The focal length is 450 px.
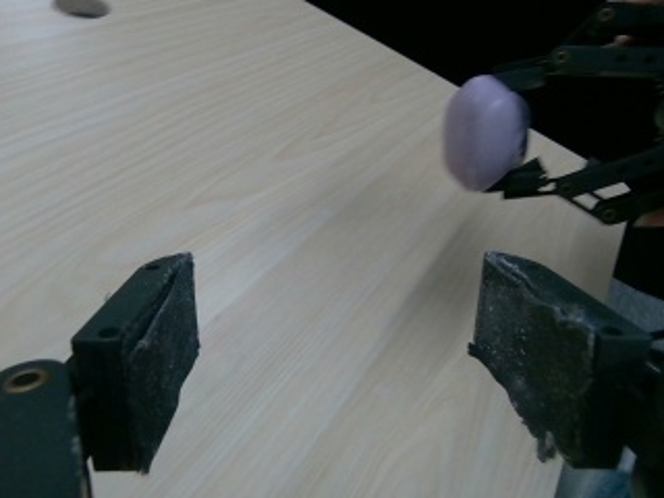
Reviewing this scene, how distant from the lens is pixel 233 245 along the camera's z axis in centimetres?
27.9

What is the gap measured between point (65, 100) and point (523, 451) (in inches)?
14.94

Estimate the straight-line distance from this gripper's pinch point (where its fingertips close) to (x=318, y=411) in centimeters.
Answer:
13.4

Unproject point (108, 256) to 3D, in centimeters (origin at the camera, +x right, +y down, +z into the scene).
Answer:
(-12.6, 0.4, 24.6)

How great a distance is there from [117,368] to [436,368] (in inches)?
8.98

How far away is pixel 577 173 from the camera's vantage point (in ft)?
0.724

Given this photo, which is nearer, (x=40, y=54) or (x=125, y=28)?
(x=40, y=54)

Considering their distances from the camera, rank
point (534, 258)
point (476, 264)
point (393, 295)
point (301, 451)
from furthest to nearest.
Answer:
point (534, 258)
point (476, 264)
point (393, 295)
point (301, 451)

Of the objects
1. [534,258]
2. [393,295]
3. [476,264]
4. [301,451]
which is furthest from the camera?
[534,258]

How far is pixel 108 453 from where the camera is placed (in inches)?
2.60

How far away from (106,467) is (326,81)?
0.444m

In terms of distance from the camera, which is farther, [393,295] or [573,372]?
[393,295]

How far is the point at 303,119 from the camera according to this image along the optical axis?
0.400 metres

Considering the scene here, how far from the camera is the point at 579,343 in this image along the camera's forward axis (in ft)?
0.236

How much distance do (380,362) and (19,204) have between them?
228 millimetres

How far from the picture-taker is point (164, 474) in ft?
0.608

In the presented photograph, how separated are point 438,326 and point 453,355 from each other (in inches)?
0.79

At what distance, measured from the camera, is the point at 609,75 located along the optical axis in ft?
0.681

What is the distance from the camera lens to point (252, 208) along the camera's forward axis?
1.002 ft

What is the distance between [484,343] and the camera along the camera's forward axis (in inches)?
3.92

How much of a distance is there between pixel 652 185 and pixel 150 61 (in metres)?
0.379

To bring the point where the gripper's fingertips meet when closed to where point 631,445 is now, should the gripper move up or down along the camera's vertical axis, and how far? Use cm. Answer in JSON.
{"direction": "down", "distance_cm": 2.2}

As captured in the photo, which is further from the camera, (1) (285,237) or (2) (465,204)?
(2) (465,204)

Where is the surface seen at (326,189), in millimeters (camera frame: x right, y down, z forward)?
(-4, -45, 343)

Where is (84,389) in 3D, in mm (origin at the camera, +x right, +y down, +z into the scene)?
(-36, 21, 64)

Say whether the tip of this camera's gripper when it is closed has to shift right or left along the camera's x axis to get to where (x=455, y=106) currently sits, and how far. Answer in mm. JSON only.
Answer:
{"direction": "right", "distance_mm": 53}

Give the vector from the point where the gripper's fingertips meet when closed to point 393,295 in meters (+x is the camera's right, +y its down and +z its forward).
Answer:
(0.037, 0.022, 0.179)
